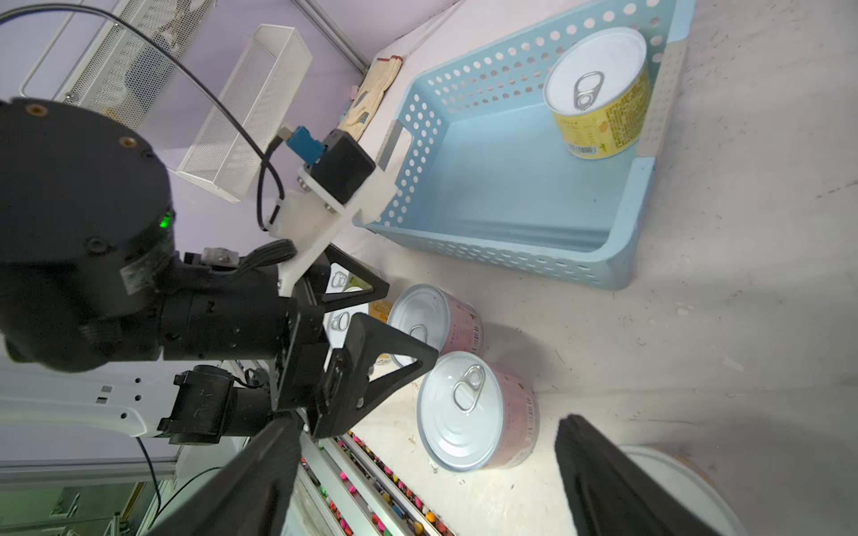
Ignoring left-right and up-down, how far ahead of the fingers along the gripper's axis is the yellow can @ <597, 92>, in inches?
About 8.1 in, forward only.
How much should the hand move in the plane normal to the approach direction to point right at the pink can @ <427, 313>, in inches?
The in-plane displacement from the gripper axis to the pink can @ <427, 313> amounts to 0.1 in to the right and 2.9 in down.
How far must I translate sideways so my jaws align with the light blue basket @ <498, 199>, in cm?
8.2 cm to the right or so.
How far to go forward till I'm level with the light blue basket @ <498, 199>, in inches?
10.7 in in the pointing direction.
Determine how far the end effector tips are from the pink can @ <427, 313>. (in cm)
Roughly 17.8 cm.
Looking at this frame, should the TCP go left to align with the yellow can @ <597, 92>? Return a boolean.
false
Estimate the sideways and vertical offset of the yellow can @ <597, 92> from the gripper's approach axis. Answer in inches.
Shift 5.3 in to the right and 3.7 in up.
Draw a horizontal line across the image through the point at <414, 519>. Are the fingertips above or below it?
The fingertips appear above the point at <414, 519> in the image.
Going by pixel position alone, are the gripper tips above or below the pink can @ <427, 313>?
The gripper tips appear below the pink can @ <427, 313> in the frame.
